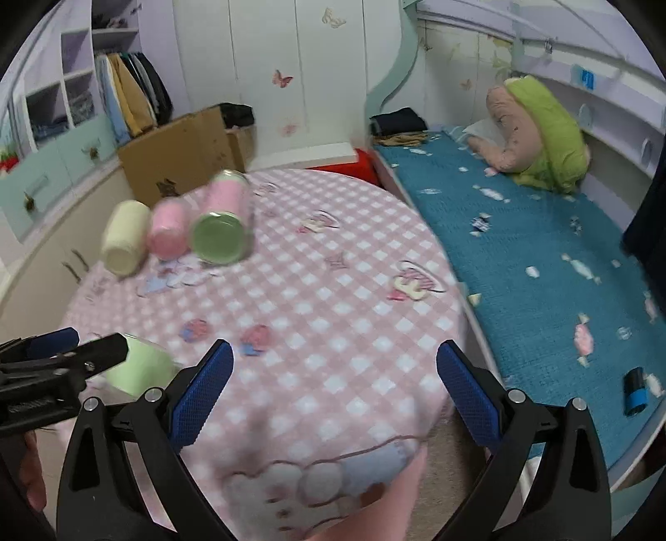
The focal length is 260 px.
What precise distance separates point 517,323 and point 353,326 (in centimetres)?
49.8

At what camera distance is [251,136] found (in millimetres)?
1438

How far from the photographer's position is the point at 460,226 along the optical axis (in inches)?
29.67

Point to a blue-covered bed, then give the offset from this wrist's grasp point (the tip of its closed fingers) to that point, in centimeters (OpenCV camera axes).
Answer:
(542, 265), offset (63.4, -5.2, 46.1)

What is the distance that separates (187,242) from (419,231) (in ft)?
0.951

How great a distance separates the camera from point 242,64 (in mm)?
1113

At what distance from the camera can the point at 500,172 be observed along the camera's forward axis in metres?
1.053

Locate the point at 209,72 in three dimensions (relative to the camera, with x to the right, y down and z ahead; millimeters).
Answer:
(-769, -1233, 1102)

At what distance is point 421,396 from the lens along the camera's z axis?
6.16 inches

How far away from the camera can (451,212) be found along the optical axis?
820 millimetres

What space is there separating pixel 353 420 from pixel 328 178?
1.216ft

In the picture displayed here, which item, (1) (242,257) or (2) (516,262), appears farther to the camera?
(2) (516,262)

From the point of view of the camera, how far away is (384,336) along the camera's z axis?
0.197 meters

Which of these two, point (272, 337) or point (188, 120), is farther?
point (188, 120)

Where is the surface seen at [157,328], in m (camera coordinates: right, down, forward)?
(-0.185, 0.061, 0.220)

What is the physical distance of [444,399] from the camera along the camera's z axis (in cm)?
15.3

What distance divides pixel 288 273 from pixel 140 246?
0.755 ft

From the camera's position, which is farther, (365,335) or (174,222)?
(174,222)
